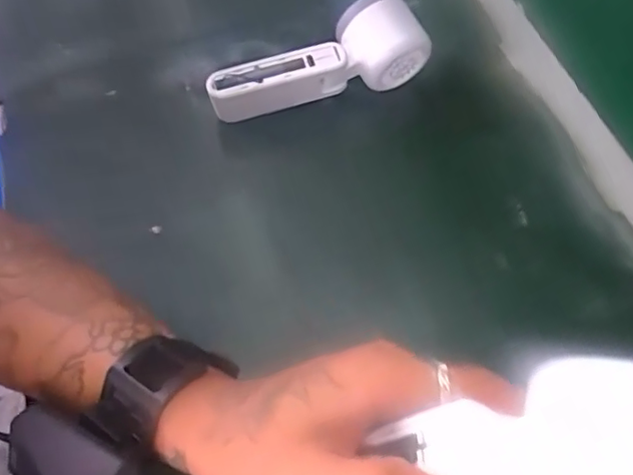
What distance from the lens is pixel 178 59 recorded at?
0.452m

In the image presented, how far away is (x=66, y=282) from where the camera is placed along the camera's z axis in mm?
309

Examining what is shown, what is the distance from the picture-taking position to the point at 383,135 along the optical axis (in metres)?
0.438

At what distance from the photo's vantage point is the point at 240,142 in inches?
16.72

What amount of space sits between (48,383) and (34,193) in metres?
0.164

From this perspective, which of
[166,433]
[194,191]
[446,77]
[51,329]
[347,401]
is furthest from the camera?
[446,77]

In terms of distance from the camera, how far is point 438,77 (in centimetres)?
45.1

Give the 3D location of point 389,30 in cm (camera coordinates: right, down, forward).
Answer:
(5.2, -14.8, 40.4)

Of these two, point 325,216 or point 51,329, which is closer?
point 51,329

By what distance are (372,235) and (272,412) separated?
0.686 feet

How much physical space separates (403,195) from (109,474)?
0.271 metres

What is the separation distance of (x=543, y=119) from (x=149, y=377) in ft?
1.093

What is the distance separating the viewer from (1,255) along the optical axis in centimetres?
31.1

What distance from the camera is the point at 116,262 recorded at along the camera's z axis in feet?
1.276

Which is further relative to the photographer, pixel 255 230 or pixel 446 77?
pixel 446 77

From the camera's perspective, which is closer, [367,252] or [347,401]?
[347,401]

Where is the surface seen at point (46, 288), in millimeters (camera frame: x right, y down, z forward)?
(-139, 26, 305)

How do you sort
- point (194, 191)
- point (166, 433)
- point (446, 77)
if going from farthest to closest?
point (446, 77) > point (194, 191) > point (166, 433)

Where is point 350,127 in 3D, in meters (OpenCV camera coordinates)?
(0.026, -0.084, 0.437)

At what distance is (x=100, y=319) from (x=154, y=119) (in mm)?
185

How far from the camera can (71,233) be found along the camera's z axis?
0.392 metres

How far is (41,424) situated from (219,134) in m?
0.230

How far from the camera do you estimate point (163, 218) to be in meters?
0.400
